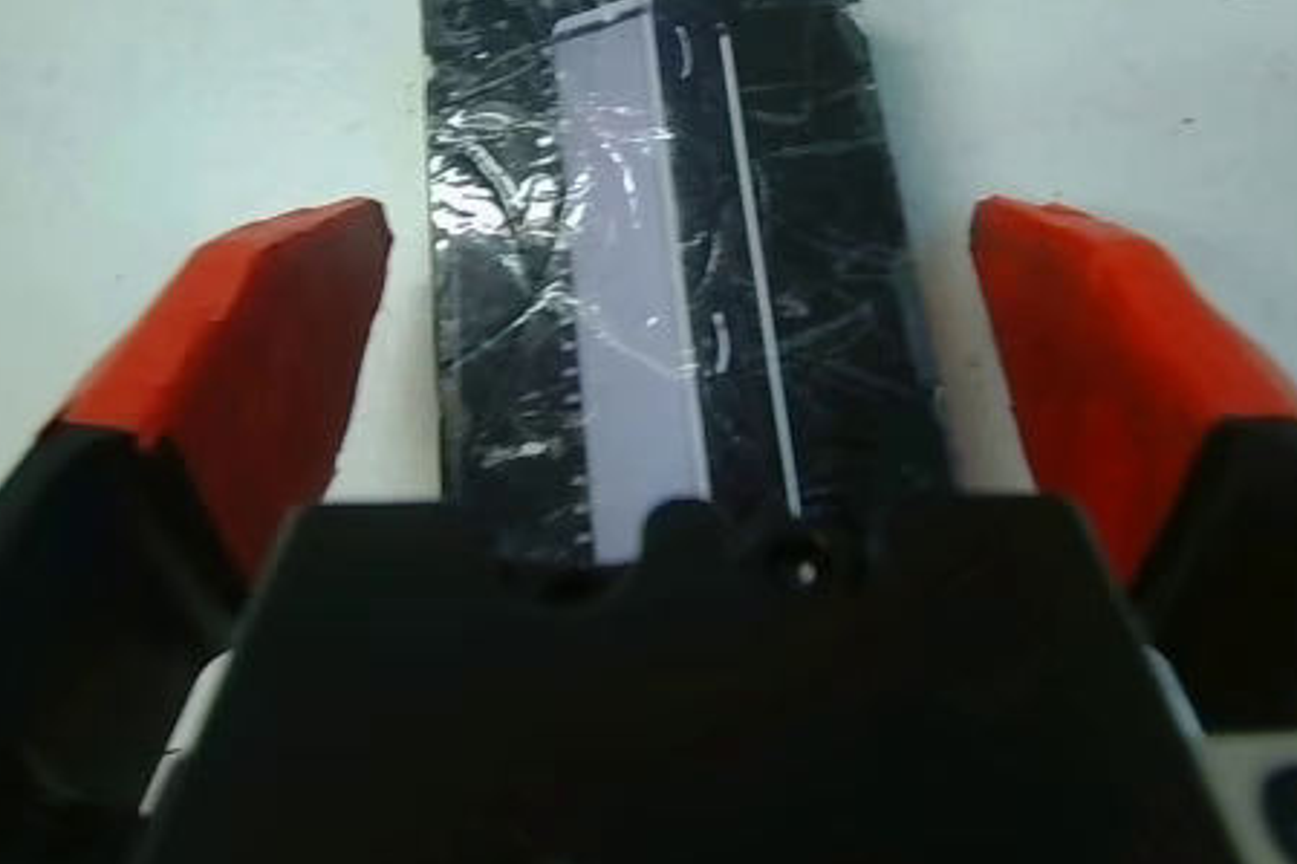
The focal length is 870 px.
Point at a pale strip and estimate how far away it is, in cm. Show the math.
Position in the image: (671, 249)
Opposite edges: (574, 282), (683, 273)
Size in the image = sqrt((683 - 574)**2 + (282 - 273)**2) = 109 px
Real size ~ 1.3 cm
Distance from the camera = focal length * real size / size in the image = 870 * 1.3 / 109 = 10.4 cm
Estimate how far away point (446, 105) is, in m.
0.115
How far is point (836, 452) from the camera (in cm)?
9.5
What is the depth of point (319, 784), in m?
0.045
